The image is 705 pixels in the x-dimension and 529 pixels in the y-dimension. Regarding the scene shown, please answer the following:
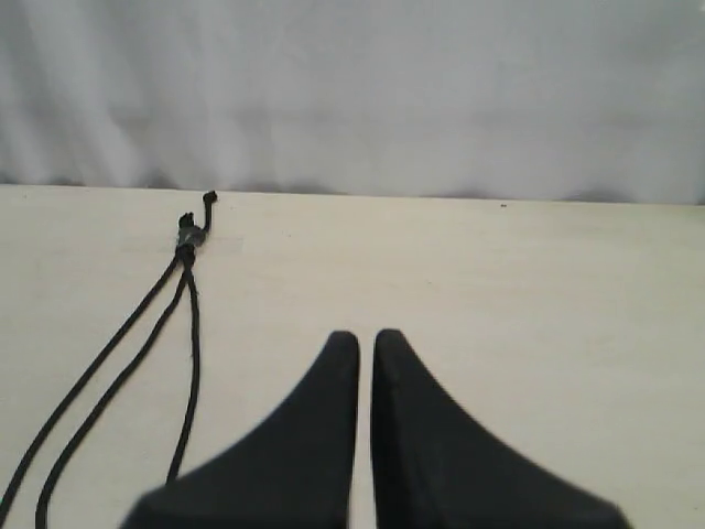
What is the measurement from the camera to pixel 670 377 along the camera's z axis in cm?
49.1

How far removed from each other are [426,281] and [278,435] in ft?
1.72

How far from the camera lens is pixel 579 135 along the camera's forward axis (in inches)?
25.36

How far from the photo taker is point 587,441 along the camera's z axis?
1.457 feet

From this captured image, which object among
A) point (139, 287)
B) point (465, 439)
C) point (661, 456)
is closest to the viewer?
point (465, 439)

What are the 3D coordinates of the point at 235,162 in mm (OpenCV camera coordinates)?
(-150, -103, 704)

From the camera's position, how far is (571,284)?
1.912 ft

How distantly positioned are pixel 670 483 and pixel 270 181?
533mm

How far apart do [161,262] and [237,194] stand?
0.494 ft

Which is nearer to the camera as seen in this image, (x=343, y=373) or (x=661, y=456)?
(x=343, y=373)

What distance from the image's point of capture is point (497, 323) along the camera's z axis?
54.2 centimetres

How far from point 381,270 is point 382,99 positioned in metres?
0.20

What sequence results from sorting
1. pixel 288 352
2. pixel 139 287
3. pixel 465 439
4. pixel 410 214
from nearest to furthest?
pixel 465 439
pixel 288 352
pixel 139 287
pixel 410 214

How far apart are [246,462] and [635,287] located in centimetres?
60.3

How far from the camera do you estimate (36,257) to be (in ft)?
2.04

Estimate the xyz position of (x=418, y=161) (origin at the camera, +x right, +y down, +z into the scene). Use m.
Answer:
(0.084, -0.102, 0.683)

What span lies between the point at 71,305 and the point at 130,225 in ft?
0.45

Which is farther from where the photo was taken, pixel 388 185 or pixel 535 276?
pixel 388 185

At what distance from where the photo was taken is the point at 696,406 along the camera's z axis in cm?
46.7

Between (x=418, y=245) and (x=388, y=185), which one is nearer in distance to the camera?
(x=418, y=245)

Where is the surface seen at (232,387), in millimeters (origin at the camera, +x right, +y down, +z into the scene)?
(-106, 130, 487)

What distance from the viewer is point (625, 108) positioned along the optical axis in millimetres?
620

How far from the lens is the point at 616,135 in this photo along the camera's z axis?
64.2cm
